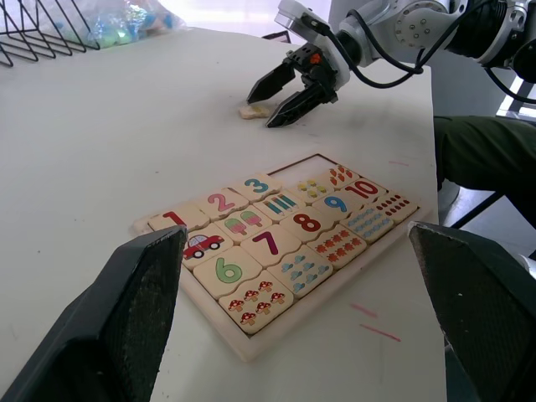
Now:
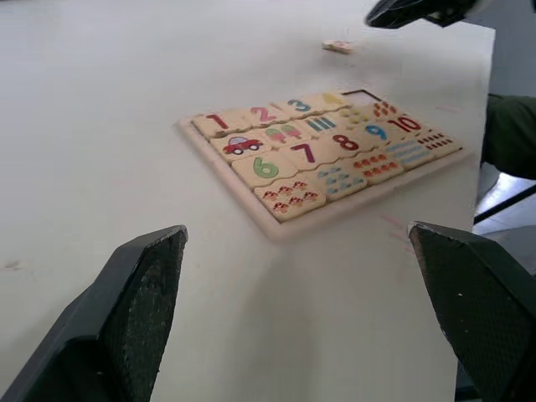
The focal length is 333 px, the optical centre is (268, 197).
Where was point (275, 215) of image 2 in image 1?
[243, 329]
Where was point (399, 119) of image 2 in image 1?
[356, 184]
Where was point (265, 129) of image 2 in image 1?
[225, 220]
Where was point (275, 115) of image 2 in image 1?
[233, 201]
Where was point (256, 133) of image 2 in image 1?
[216, 227]
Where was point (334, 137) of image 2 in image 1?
[295, 218]
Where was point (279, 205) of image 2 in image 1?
[246, 316]
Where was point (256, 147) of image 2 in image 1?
[217, 245]
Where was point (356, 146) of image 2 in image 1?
[318, 226]
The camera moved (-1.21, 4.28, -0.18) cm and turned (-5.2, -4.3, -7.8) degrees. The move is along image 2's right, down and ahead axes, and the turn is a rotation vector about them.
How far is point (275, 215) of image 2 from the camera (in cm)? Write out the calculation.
In image 1: (243, 329)
Lens distortion: small
Corrected for the turn = (243, 329) rotated by (5.2, 4.3, 7.8) degrees = (253, 292)
Shift in y = 292 − 215 = 77 px
Pixels from centre = 292 − 197 = 95 px
Depth = (focal length × move down − pixels from centre × move ahead) ÷ shift = (333 × 4.28 − 95 × (-0.18)) ÷ 77 = (1425.24 − (-17.1)) ÷ 77 = 1442.34 ÷ 77 = 18.7 cm
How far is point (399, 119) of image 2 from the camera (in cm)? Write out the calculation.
In image 1: (356, 184)
Lens distortion: small
Corrected for the turn = (356, 184) rotated by (5.2, 4.3, 7.8) degrees = (387, 167)
Shift in y = 167 − 119 = 48 px
Pixels from centre = 167 − 197 = -30 px
Depth = (focal length × move down − pixels from centre × move ahead) ÷ shift = (333 × 4.28 − (-30) × (-0.18)) ÷ 48 = (1425.24 − 5.4) ÷ 48 = 1419.84 ÷ 48 = 29.6 cm
